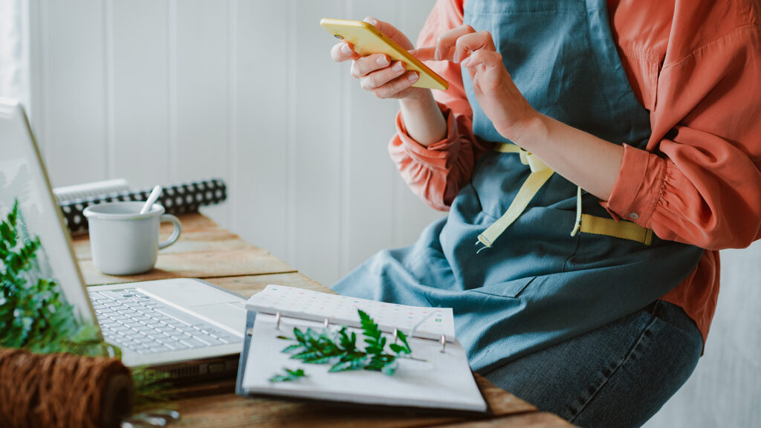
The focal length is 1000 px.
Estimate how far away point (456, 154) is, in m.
1.296
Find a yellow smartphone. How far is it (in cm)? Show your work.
Position in the image: (382, 46)
Edge pixels: (324, 18), (447, 85)
Size in pixels = √((447 - 324)² + (85 - 18)²) = 140 px
True size ≈ 14.8 cm
Distance from the camera = focal length · true size / size in pixels = 1000 · 14.8 / 140 = 105.7 cm
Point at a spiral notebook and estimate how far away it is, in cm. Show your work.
Position in the image: (357, 388)
Edge pixels: (248, 335), (472, 374)
Size in pixels = √((472 - 248)² + (374 - 335)²) = 227 px
True size ≈ 18.6 cm
Distance from the camera = focal length · true size / size in pixels = 1000 · 18.6 / 227 = 81.9 cm
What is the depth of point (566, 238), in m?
1.139
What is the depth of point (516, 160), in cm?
122.6
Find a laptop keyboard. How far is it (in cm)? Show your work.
Position in the image: (151, 324)
Edge pixels: (94, 307), (240, 340)
Size in pixels = √((240 - 94)² + (340 - 307)²) = 150 px
True size ≈ 13.5 cm
Distance from the camera = focal length · true size / size in pixels = 1000 · 13.5 / 150 = 90.0 cm
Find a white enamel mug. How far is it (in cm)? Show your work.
Position in the image: (127, 236)
Edge pixels: (90, 239), (180, 232)
Size in pixels = √((180 - 90)² + (239 - 232)²) = 90 px
True size ≈ 10.5 cm
Distance from the camera = focal length · true size / size in pixels = 1000 · 10.5 / 90 = 116.7 cm
